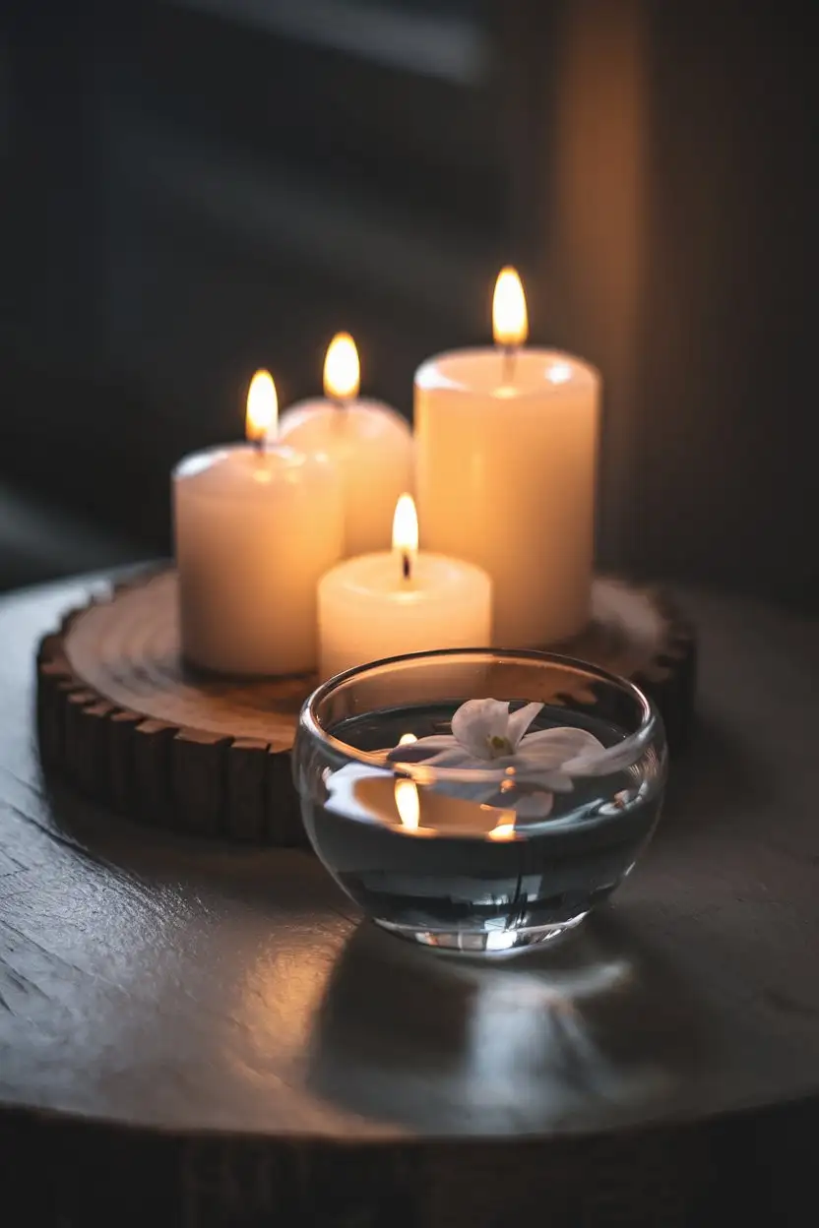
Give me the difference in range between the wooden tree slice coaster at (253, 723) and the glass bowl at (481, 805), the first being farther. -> Roughly 0.169 m.
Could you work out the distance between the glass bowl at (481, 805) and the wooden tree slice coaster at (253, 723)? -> Roughly 0.192 m.
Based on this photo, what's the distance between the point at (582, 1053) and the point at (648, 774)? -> Roughly 0.104 m.
